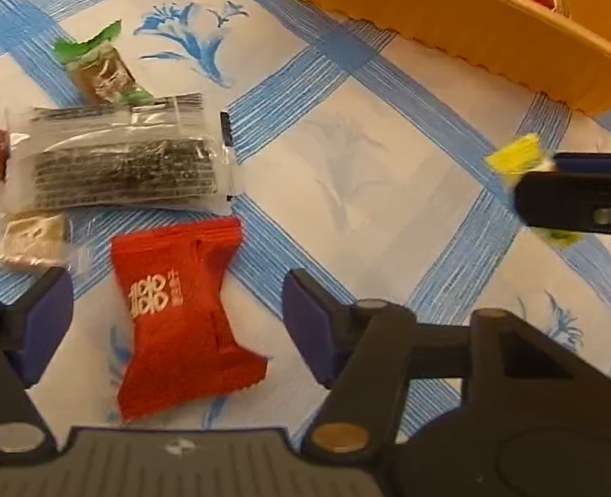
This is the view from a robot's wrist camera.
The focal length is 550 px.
Ranking point column 601, row 300 and the red pillow-shaped packet at column 182, row 312 by distance from the camera, which comes out farther?
point column 601, row 300
Can you tell how far point column 550, row 350 is from the camera?
3.5 inches
What's the camera depth reading for point column 107, row 318?
7.2 inches
Tell me the distance from the viewpoint to point column 401, row 359.
3.4 inches
